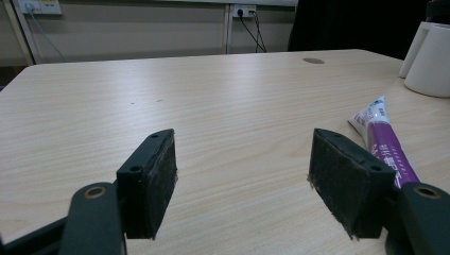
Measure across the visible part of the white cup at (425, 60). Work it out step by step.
Real size ≈ 12.3 cm
Opposite edges: (425, 22), (425, 94)
Apparent size = 94 − 22 = 72 px
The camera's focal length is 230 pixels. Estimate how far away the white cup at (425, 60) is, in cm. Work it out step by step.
Distance from the camera = focal length × real size / apparent size = 230 × 12.3 / 72 = 39.3 cm
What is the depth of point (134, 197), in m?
0.068
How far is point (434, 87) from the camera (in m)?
0.356
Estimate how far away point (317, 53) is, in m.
0.580
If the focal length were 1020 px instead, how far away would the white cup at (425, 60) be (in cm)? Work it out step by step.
Distance from the camera = focal length × real size / apparent size = 1020 × 12.3 / 72 = 174.2 cm
